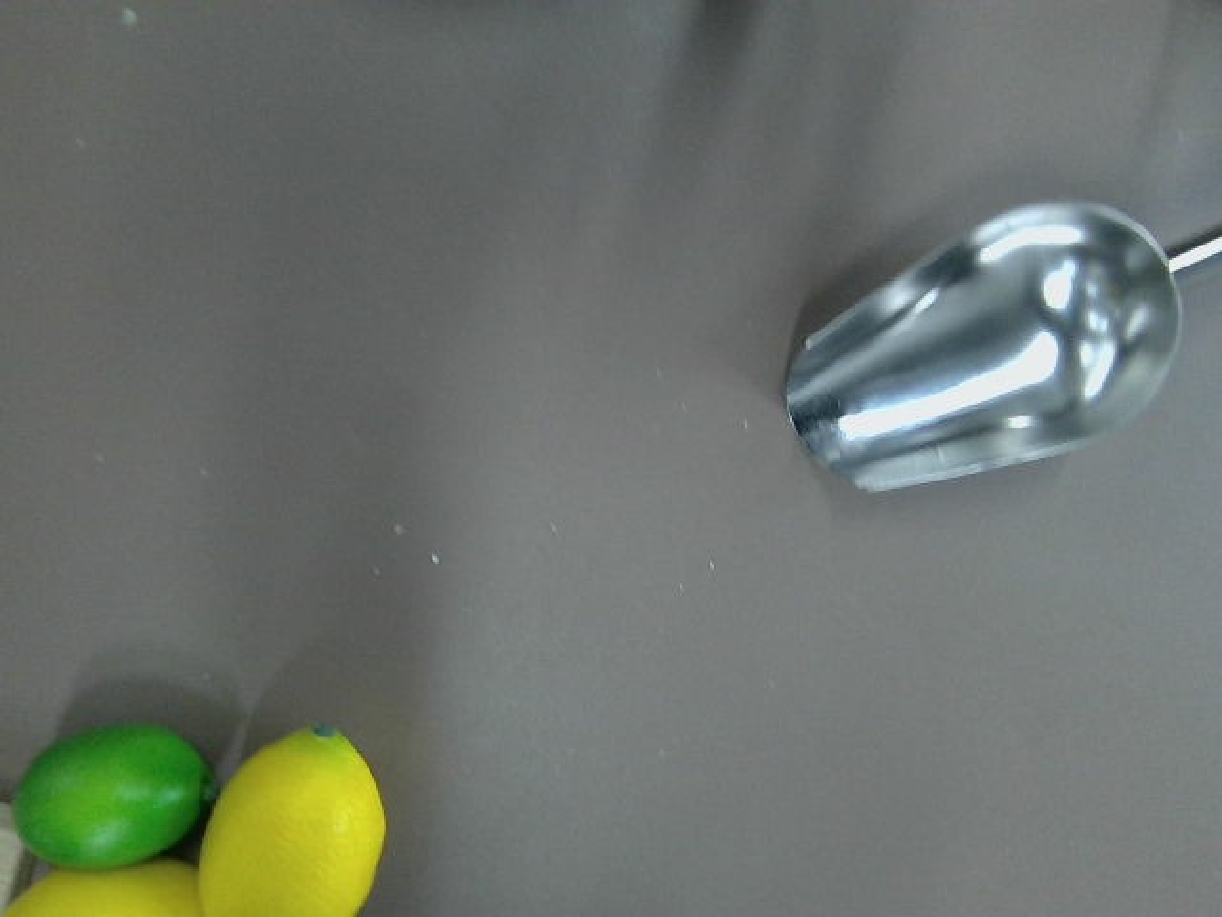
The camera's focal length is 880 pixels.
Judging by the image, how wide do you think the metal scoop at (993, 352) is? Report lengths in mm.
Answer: The metal scoop at (993, 352): about 93 millimeters.
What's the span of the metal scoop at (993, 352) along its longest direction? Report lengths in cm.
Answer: Approximately 15.3 centimeters.
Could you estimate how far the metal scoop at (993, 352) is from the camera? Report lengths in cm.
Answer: The camera is 35.1 centimeters from the metal scoop at (993, 352).
